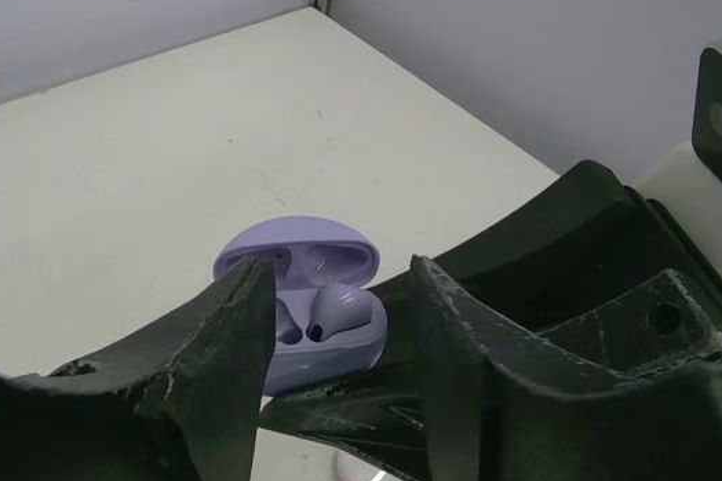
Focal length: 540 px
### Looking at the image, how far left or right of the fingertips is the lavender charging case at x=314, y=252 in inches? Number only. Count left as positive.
0.3

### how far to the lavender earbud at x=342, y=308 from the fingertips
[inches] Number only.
0.4

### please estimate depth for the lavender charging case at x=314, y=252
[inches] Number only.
5.9

